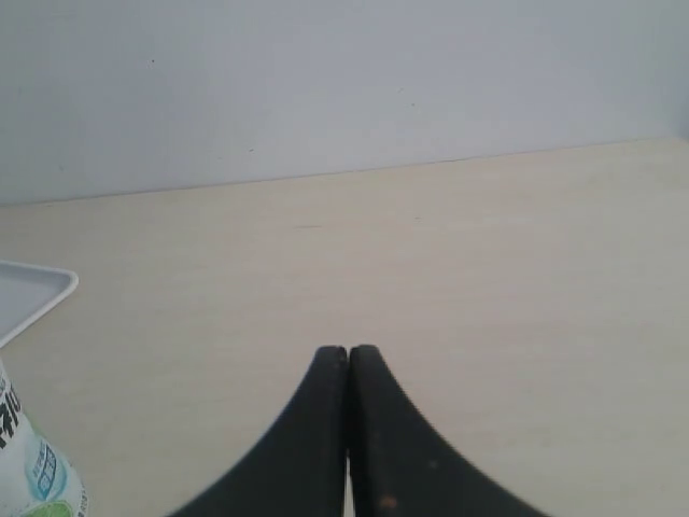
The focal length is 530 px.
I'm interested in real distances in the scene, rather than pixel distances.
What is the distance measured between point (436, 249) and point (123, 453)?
1.027 feet

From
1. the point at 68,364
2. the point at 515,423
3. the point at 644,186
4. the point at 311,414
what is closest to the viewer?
the point at 311,414

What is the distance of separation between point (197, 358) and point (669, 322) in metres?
0.36

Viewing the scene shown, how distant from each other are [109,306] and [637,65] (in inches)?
25.02

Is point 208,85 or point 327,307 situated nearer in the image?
point 327,307

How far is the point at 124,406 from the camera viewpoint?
1.245 ft

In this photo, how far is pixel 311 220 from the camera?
1.917ft

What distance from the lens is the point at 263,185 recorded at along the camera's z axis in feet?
2.20

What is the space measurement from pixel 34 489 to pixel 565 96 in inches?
25.23

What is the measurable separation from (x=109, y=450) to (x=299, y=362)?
0.451 feet

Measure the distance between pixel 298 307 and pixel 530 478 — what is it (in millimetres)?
222

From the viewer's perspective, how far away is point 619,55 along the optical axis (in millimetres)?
623

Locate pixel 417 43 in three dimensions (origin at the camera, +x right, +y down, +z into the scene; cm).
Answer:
(8.4, -22.1, 60.3)

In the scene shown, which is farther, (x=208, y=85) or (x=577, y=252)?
(x=208, y=85)

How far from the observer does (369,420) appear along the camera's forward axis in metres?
0.08

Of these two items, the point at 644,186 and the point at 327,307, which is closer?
the point at 327,307

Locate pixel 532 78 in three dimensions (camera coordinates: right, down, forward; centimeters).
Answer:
(22.4, -19.0, 63.1)

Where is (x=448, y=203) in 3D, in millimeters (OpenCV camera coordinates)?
(117, -40, 588)

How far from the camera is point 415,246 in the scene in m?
0.52

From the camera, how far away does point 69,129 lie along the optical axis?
0.64 metres

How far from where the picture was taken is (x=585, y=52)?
0.62 metres

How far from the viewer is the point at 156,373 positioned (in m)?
0.41

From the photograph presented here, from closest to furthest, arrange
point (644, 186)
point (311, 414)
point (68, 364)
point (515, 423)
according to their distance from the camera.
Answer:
point (311, 414)
point (515, 423)
point (68, 364)
point (644, 186)
